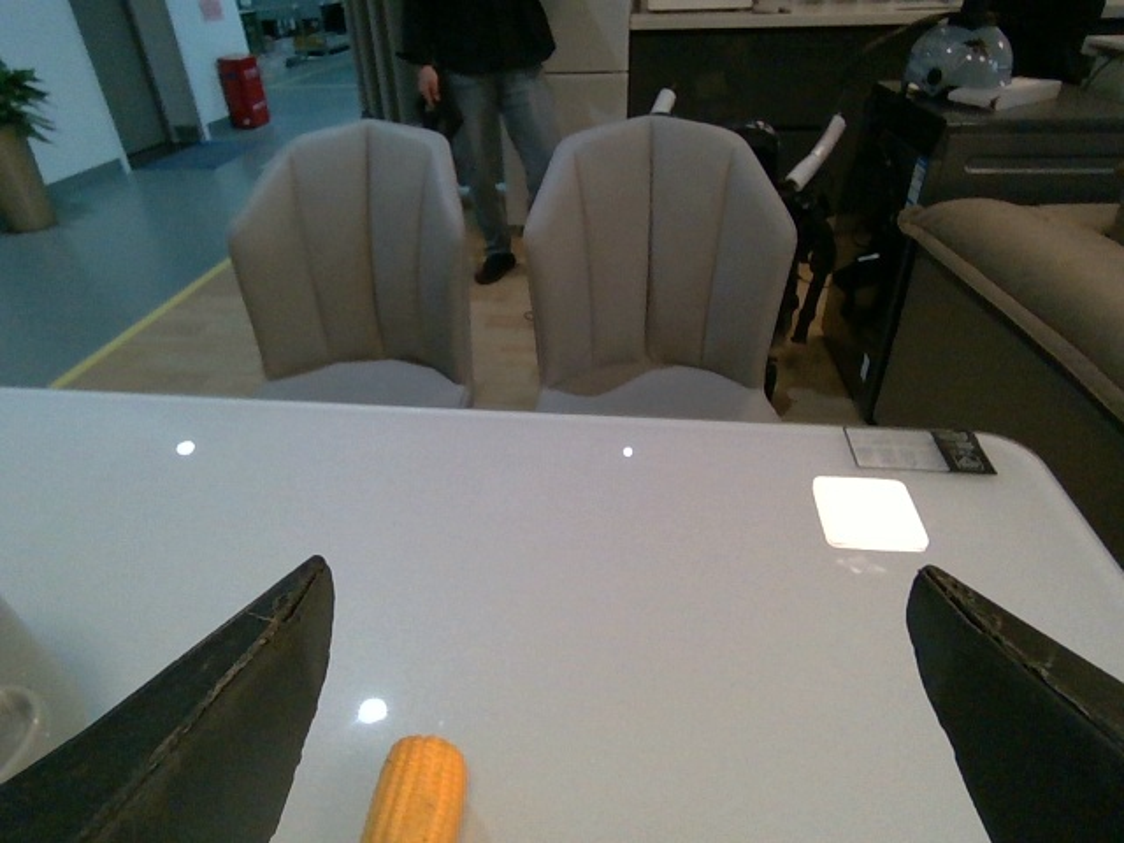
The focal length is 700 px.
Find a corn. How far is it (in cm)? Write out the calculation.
Position in the image: (424, 780)
Edge pixels: (376, 789), (466, 789)
Apparent size = 466 - 376 = 90 px
Actual size ≈ 4.9 cm
Depth = focal length * actual size / apparent size = 700 * 4.9 / 90 = 38.1 cm
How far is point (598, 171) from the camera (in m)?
1.094
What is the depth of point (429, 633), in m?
0.540
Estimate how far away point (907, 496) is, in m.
0.677
